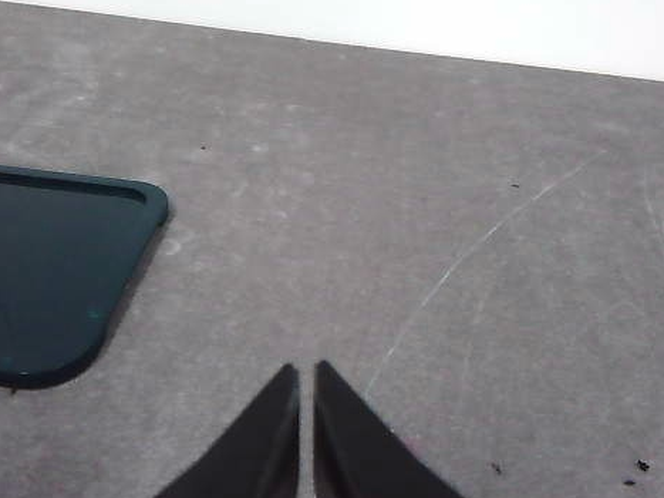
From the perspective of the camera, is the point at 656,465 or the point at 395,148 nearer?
the point at 656,465

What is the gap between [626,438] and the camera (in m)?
0.283

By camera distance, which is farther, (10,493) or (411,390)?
(411,390)

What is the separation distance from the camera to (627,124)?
59.8cm

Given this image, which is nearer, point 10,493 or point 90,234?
point 10,493

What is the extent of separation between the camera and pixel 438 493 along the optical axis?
0.259ft

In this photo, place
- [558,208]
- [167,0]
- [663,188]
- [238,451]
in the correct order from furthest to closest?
[167,0] > [663,188] > [558,208] > [238,451]

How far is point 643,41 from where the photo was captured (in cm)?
69.0

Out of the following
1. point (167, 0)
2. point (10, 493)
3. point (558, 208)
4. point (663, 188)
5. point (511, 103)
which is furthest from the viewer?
point (167, 0)

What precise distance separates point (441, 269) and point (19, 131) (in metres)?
0.307

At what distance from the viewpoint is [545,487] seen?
0.256 meters

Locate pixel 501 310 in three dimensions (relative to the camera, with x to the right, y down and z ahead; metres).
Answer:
(0.089, 0.033, 0.345)

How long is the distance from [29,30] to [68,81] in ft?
0.456

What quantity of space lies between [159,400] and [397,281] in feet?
0.482

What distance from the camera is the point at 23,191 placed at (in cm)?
37.5

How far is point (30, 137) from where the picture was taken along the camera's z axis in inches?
17.16

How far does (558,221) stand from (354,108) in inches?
8.05

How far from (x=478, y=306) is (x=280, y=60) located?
0.383 metres

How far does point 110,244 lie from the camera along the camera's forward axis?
1.122ft

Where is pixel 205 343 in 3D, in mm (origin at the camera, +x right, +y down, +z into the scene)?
(-59, 44, 296)

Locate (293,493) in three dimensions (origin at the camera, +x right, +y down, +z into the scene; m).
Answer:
(-0.007, 0.042, 0.111)

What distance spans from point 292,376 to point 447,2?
63.5 centimetres

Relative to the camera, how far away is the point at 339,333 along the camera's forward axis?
1.028 feet
